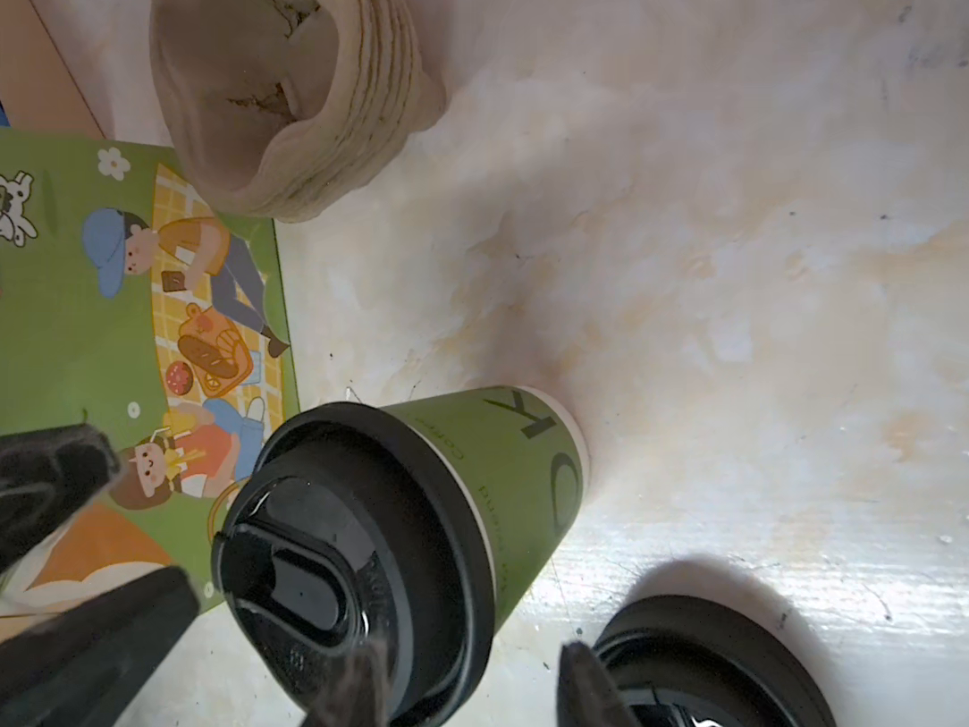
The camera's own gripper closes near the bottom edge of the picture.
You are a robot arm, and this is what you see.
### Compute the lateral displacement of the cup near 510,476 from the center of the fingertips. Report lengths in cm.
Something like 1.7 cm to the right.

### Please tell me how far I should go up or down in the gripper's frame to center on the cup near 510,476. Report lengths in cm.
It's 3.2 cm down.

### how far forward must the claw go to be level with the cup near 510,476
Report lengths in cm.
8.4 cm from the fingertips.

